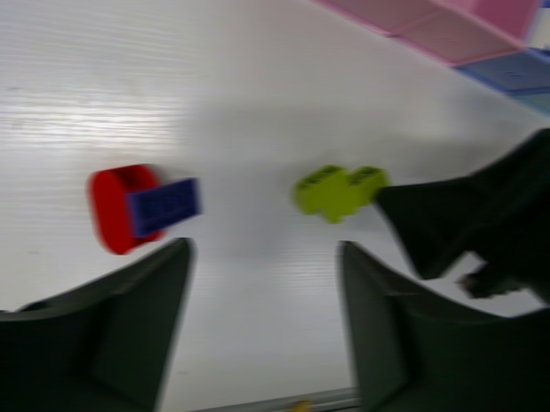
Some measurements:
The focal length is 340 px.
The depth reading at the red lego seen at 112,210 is 24 cm.
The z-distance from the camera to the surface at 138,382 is 10 cm.
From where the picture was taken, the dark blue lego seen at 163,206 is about 25 cm away.
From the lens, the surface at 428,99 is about 32 cm away.
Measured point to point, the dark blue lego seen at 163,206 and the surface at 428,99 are 26 cm apart.
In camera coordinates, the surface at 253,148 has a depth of 29 cm.
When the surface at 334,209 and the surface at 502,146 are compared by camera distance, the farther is the surface at 502,146.
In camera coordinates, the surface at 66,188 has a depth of 26 cm.
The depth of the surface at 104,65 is 25 cm.
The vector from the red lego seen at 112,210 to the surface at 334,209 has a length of 17 cm.
